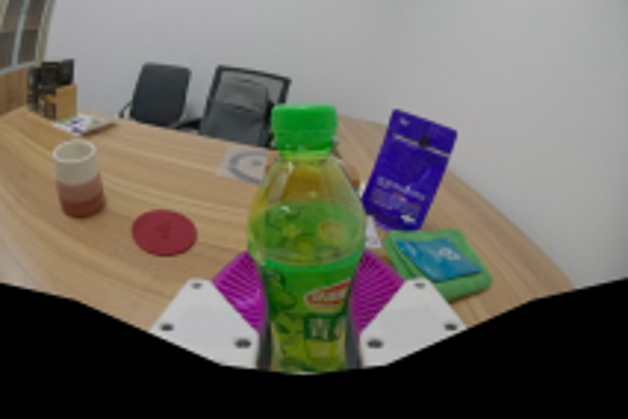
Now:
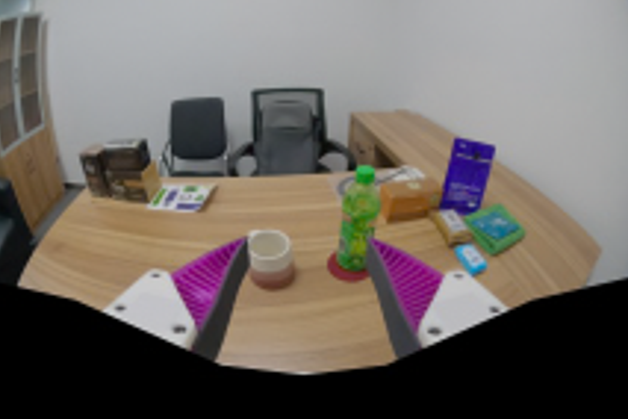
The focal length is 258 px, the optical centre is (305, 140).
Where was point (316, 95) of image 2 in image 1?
[282, 84]
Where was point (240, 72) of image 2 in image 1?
[216, 48]
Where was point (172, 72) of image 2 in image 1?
[154, 35]
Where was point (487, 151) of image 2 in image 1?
[444, 140]
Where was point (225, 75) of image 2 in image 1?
[201, 48]
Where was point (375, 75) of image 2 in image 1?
[358, 82]
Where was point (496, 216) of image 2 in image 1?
[445, 245]
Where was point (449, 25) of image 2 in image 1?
[443, 31]
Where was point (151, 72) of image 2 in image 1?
[136, 31]
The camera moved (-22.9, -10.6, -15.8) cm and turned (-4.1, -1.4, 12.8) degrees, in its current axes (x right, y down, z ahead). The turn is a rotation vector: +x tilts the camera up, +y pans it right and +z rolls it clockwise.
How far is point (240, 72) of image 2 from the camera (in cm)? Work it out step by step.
In image 1: (216, 48)
Lens distortion: too large to triangulate
Depth by eye ≈ 167.2 cm
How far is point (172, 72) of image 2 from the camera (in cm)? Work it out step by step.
In image 1: (154, 35)
Lens distortion: too large to triangulate
Depth by eye ≈ 159.7 cm
